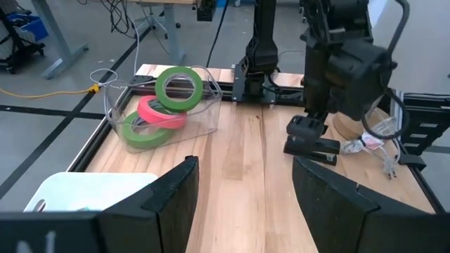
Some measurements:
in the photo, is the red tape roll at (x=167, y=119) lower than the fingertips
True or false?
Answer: false
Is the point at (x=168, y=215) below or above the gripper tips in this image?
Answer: below
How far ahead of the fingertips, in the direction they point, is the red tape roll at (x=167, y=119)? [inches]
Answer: 15.7 inches
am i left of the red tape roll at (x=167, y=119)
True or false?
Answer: false
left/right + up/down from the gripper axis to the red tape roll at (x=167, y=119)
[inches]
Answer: left 5.8 inches, down 4.1 inches
